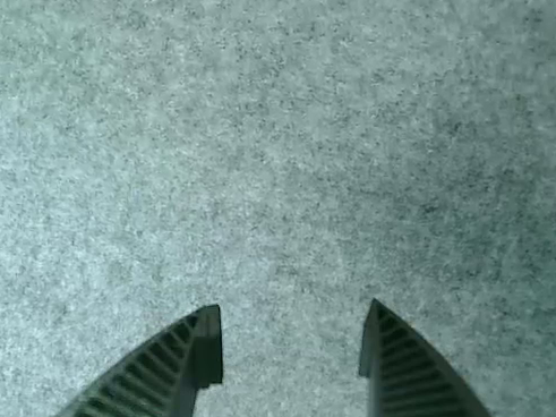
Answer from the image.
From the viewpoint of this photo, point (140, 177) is 0.20 m away.
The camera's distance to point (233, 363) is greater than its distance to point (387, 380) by 0.09 m.
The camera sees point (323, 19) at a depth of 0.20 m.
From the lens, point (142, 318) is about 0.20 m away.
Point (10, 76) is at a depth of 0.20 m.
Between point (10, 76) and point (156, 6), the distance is 0.07 m.
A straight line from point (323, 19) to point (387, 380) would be 0.14 m long.
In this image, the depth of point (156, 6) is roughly 0.20 m.
